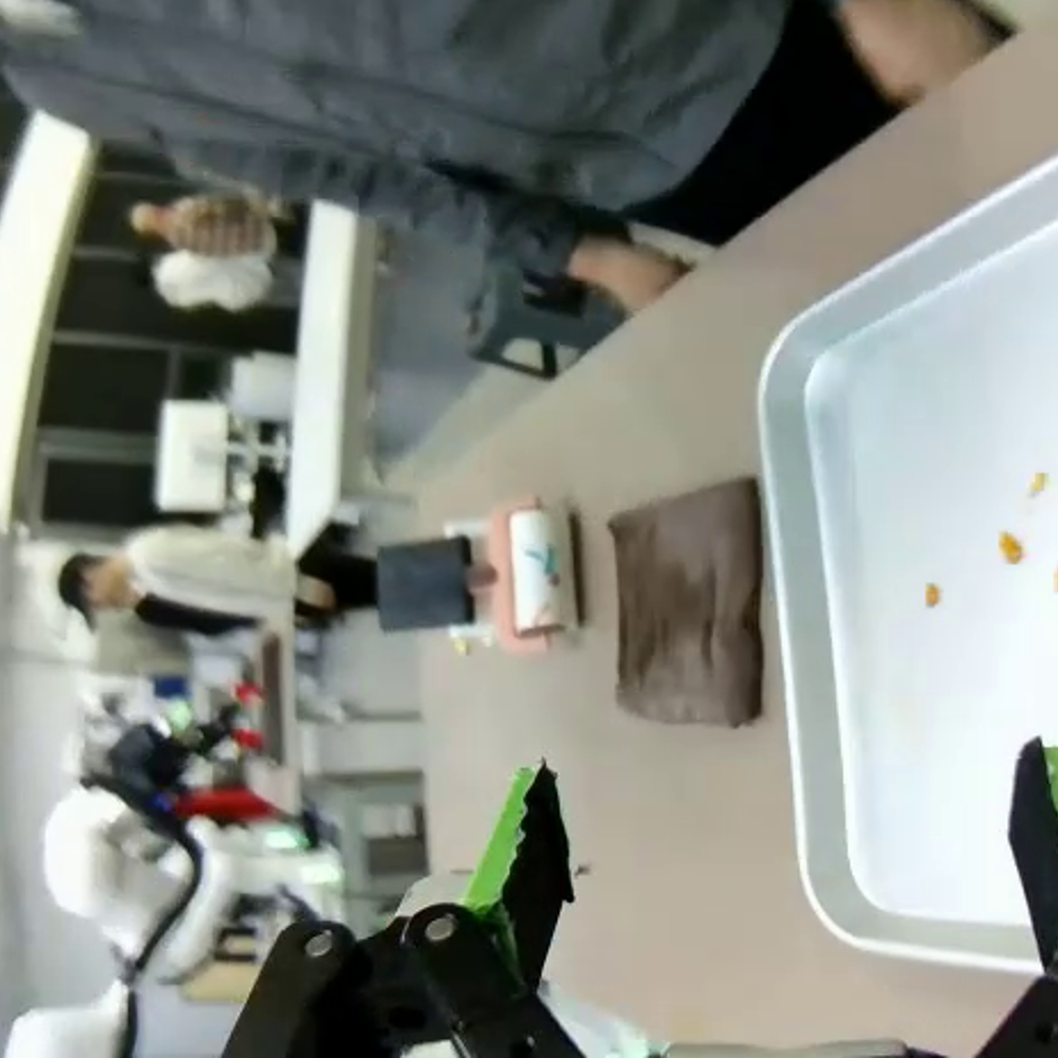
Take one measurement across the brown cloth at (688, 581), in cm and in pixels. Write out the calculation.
Actual size ≈ 15.5 cm
Opposite edges: (685, 497), (694, 723)
Size in the image = √((694 − 685)² + (723 − 497)²) = 226 px
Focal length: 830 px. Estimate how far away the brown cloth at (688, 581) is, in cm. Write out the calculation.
Distance = focal length × actual size / size in the image = 830 × 15.5 / 226 = 56.9 cm
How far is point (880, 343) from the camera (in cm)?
43.8
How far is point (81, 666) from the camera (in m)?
4.48
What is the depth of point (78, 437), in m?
4.92
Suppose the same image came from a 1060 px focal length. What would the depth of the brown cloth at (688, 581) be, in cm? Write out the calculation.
Distance = focal length × actual size / size in the image = 1060 × 15.5 / 226 = 72.7 cm
